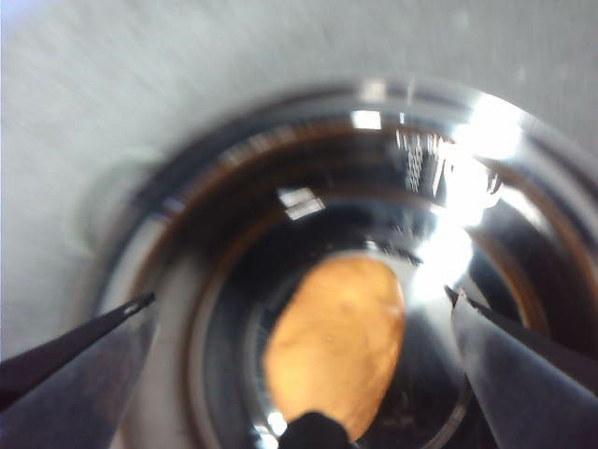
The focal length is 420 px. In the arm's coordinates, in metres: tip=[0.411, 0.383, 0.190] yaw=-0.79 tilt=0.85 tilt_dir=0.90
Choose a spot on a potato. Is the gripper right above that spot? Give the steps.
Potato: at (333, 350)
Going straight down, the gripper lands at: (321, 339)
Offset right in the image ≈ 0.004 m
Offset up in the image ≈ -0.004 m
Image right, in the arm's axes = (cos(yaw), sin(yaw)) = (cos(-0.79), sin(-0.79)) = (0.704, -0.710)
Image up, in the arm's axes = (-sin(yaw), cos(yaw)) = (0.710, 0.704)
Move = offset right × image right + offset up × image up = 0.004 × (0.704, -0.710) + (-0.004) × (0.710, 0.704) = (0.000, -0.006) m
Goal = tip + move = (0.411, 0.383) + (0.000, -0.006) = (0.411, 0.377) m
Length of the move = √(0.000² + (-0.006)²) = 0.006 m
Lined up (within 0.02 m)? 0.006 < 0.02, so yes
